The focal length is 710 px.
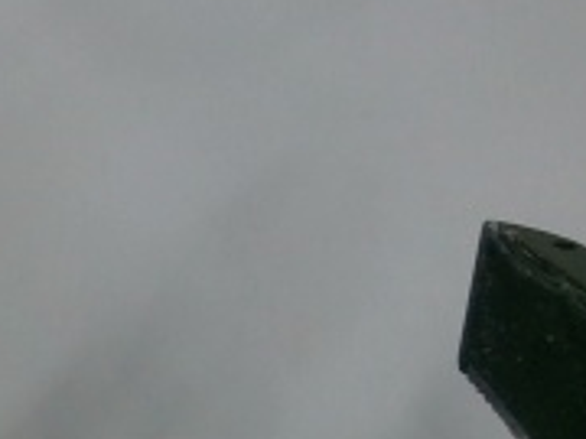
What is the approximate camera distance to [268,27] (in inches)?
7.60

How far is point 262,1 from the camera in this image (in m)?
0.196

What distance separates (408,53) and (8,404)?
135mm

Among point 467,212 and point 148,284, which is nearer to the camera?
point 148,284

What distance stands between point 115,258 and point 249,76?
0.060 m

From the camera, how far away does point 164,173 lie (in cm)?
16.9

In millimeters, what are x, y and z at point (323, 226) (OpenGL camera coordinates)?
(6, -2, -172)

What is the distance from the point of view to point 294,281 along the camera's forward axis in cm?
16.4

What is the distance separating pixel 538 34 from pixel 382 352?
0.103m

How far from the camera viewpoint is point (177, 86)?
180 mm

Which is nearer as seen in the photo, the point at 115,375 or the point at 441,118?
the point at 115,375

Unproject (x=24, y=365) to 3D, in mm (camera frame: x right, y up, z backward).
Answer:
(-57, -31, -143)

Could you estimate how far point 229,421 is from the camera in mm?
148

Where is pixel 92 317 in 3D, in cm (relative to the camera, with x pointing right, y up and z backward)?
(-4.4, -2.2, -15.0)

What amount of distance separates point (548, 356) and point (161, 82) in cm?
11.9

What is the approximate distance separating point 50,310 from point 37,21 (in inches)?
3.12

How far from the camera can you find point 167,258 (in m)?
0.160

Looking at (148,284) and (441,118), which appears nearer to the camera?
(148,284)

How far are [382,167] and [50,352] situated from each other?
9.2cm

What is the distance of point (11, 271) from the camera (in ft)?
0.495

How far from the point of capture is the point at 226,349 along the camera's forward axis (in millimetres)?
154
